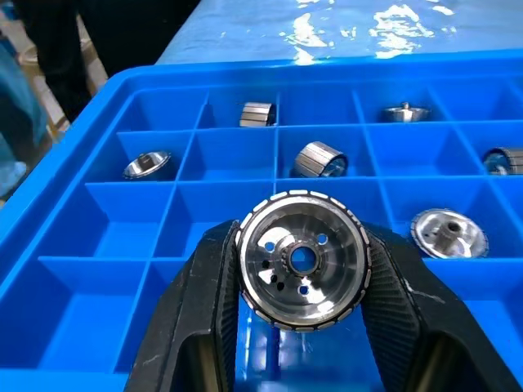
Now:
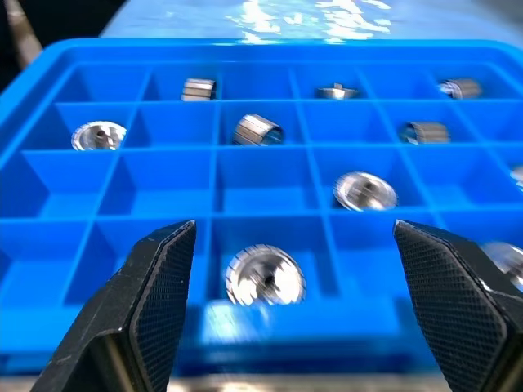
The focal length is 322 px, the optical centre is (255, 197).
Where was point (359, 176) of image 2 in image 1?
[440, 214]
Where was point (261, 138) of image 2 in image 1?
[323, 167]
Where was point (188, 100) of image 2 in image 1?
[245, 126]
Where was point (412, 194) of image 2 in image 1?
[507, 237]
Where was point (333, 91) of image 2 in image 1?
[403, 112]
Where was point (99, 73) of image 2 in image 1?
[157, 100]
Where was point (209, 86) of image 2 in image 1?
[266, 110]
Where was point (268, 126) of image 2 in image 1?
[332, 154]
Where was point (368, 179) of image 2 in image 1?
[450, 217]
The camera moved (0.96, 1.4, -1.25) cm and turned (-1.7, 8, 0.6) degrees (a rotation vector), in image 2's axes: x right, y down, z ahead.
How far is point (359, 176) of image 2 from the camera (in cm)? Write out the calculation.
Same point in image 1: (440, 214)
Lens distortion: small
Corrected for the turn = (440, 214) rotated by (1.7, -8, -0.6) degrees = (384, 202)
Parallax in y = 202 − 176 = 26 px
Pixels from centre = 202 − 197 = 5 px
Depth = (focal length × move down − pixels from centre × move ahead) / parallax = (322 × 1.4 − 5 × (-1.25)) / 26 = (450.8 − (-6.25)) / 26 = 457.05 / 26 = 17.6 cm
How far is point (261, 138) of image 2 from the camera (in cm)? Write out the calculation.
Same point in image 1: (323, 167)
Lens distortion: small
Corrected for the turn = (323, 167) rotated by (1.7, -8, -0.6) degrees = (277, 158)
Parallax in y = 158 − 138 = 20 px
Pixels from centre = 158 − 197 = -39 px
Depth = (focal length × move down − pixels from centre × move ahead) / parallax = (322 × 1.4 − (-39) × (-1.25)) / 20 = (450.8 − 48.75) / 20 = 402.05 / 20 = 20.1 cm
